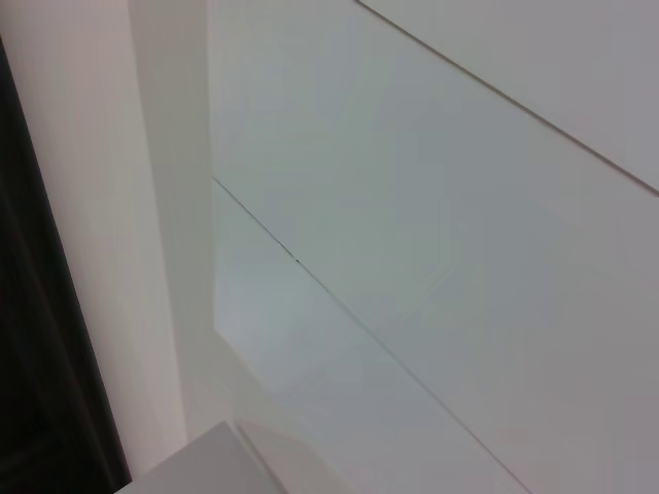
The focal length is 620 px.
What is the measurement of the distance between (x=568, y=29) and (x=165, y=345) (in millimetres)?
1284

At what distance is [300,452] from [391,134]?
753 mm

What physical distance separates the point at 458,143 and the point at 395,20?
0.368 ft

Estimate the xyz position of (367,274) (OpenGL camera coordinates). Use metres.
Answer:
(0.035, -0.029, -0.716)

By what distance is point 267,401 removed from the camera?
115.4cm

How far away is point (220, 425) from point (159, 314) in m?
0.293

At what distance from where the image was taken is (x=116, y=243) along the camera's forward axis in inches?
56.19

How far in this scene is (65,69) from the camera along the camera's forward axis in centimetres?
117.1

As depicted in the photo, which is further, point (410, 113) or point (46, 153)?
point (46, 153)

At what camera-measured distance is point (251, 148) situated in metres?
0.780

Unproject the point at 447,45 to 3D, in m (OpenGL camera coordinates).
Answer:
(0.085, 0.157, -0.482)

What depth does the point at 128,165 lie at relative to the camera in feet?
3.762

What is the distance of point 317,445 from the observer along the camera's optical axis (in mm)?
1063

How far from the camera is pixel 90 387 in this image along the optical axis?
2.272m

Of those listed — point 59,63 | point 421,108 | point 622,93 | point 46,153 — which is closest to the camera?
point 622,93

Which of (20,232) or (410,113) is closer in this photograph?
(410,113)

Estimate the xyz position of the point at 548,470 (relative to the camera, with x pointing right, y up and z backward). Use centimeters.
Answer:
(21.0, -22.0, -62.4)

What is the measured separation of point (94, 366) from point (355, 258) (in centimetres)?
178.7

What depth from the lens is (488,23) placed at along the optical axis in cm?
44.7

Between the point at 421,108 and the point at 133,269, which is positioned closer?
the point at 421,108

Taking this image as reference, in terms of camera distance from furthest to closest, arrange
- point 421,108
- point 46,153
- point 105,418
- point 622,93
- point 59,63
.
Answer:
point 105,418, point 46,153, point 59,63, point 421,108, point 622,93

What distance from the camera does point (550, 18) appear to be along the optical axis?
411 mm

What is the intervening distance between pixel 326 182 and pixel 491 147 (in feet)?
0.774
